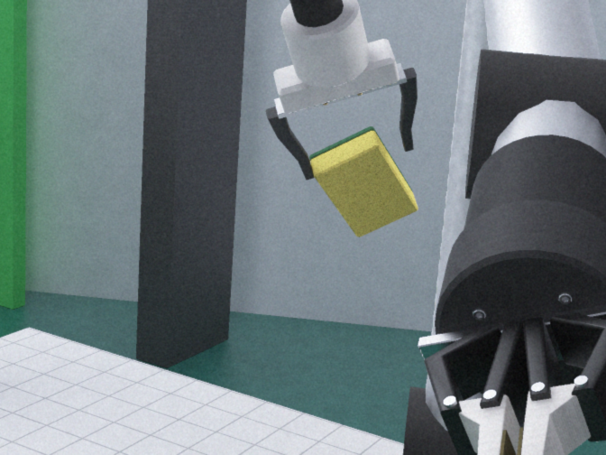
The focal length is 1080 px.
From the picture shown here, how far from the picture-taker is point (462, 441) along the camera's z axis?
389 millimetres

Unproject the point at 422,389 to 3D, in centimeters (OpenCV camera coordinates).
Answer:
(9.6, 13.1, 86.8)

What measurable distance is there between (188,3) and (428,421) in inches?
85.47

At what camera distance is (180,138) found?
2.923 meters

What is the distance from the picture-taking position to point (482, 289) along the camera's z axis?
1.358 ft

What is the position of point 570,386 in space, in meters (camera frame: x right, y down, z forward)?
(0.092, 0.055, 0.370)

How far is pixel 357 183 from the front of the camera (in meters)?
1.115

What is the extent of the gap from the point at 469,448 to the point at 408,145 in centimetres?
73.4

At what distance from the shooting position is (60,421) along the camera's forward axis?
1061 mm

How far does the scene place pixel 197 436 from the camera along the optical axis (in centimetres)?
104.9

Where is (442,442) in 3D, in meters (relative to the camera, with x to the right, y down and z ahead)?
(0.108, 0.166, 0.831)

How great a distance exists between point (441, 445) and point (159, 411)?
1.211 feet

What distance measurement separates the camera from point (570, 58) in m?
0.552

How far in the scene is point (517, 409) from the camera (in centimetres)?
39.0

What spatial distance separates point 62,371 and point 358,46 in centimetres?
49.2

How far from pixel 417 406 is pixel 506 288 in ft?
1.477

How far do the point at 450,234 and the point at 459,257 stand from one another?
36.1cm

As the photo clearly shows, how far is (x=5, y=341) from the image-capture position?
1254 mm
